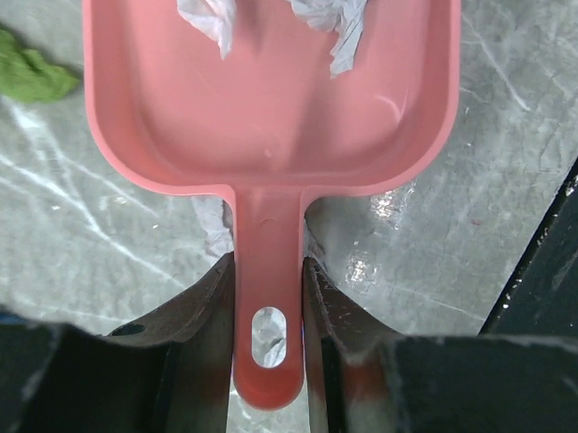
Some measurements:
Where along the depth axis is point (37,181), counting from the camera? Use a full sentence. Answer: Looking through the camera, point (37,181) is about 198 mm away.
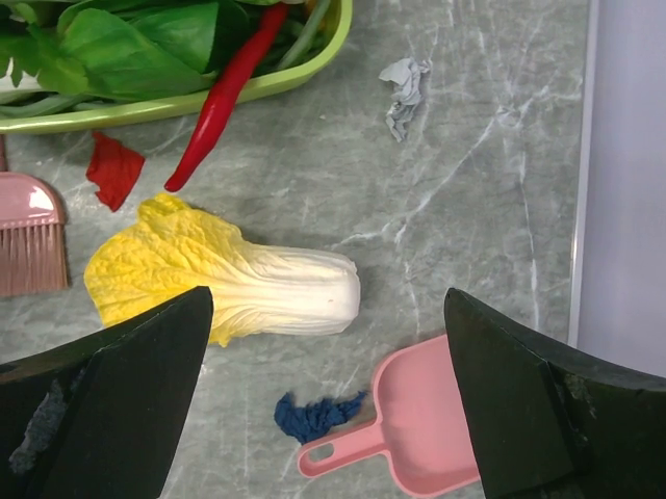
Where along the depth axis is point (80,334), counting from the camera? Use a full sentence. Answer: Looking through the camera, point (80,334) is about 382 mm away.
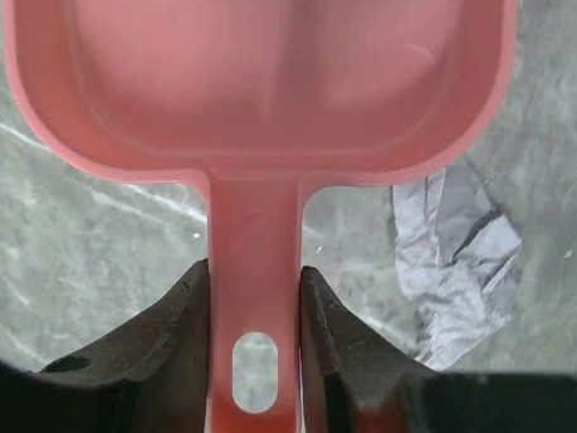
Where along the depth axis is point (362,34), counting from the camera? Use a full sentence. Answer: Looking through the camera, point (362,34) is about 159 mm away.
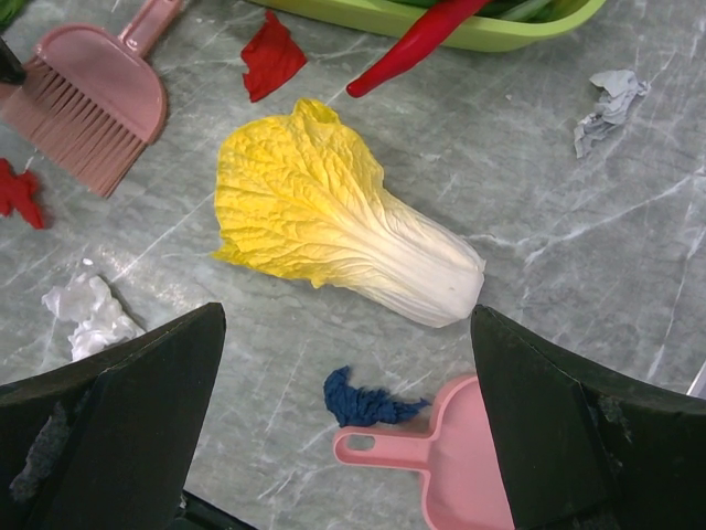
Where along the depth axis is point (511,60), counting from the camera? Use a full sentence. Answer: Looking through the camera, point (511,60) is about 372 mm away.
